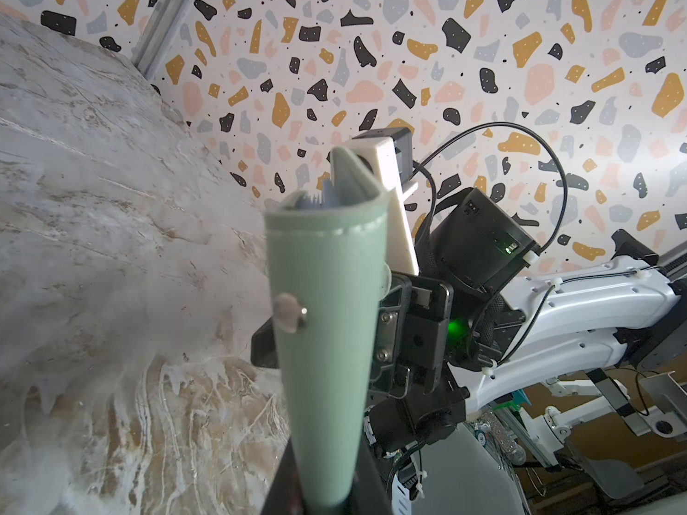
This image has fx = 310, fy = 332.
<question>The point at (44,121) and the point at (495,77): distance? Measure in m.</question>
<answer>0.706 metres.</answer>
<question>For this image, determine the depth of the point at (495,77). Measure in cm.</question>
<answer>61.6 centimetres.</answer>
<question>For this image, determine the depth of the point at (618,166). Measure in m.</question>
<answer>0.621 metres.</answer>
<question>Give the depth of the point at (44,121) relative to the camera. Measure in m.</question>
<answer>0.354 metres.</answer>
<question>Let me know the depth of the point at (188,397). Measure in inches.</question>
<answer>11.1 inches.</answer>
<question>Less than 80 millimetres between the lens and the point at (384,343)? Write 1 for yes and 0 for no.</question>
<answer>0</answer>
